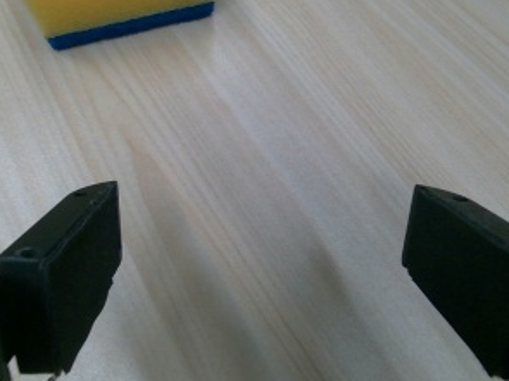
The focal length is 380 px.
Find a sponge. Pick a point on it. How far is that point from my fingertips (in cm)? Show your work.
Where the fingertips would meet: at (255, 195), depth ~ 11.2 cm
Sponge: at (92, 4), depth ~ 13.8 cm
Ahead = object depth - fingertip depth = 13.8 - 11.2 = 2.6 cm
Right of the fingertips ~ -5.8 cm
Down from the fingertips ~ -6.9 cm
Total distance = sqrt(ahead**2 + right**2 + down**2) = sqrt(2.6**2 + (-5.8)**2 + (-6.9)**2) = 9.4 cm
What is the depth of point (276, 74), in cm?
15.1
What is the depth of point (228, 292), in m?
0.123
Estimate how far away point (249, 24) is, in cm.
16.0
